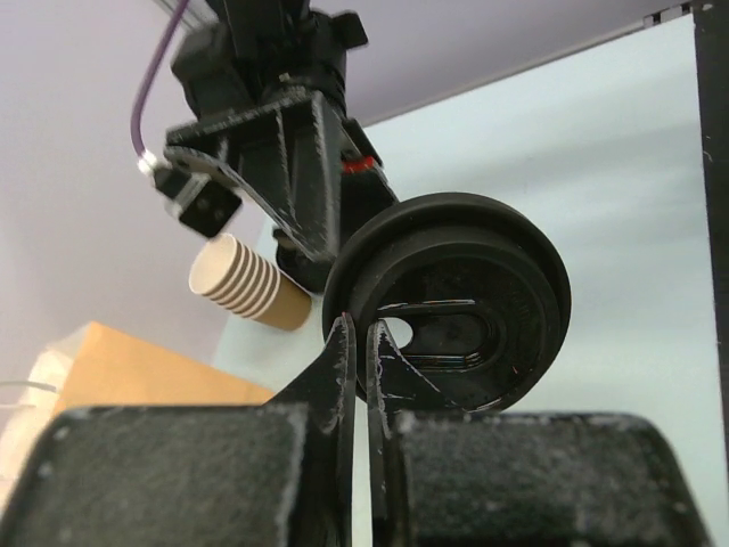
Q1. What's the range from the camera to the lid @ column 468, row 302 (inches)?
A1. 5.6

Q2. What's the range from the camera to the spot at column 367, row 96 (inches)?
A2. 33.3

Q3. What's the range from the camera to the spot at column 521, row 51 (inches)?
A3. 27.0

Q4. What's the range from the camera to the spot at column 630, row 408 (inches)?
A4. 14.5

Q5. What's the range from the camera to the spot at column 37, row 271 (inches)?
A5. 23.0

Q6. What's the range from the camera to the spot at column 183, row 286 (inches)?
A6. 29.4

